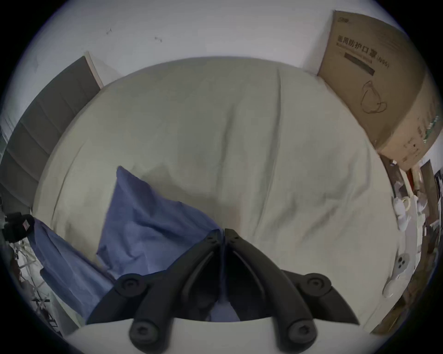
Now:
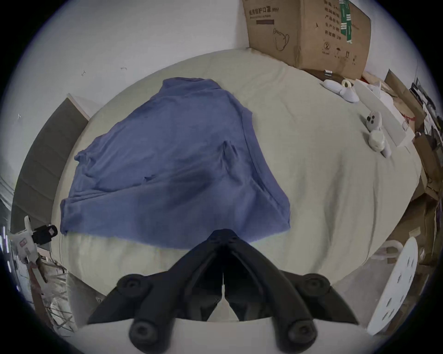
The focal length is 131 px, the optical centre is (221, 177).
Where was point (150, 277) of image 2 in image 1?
on the gripper
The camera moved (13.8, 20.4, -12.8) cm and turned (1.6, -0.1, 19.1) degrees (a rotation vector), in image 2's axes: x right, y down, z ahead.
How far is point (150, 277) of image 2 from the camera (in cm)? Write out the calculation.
In image 1: it moves with the camera, so can't triangulate
Estimated depth ≈ 4.8 cm
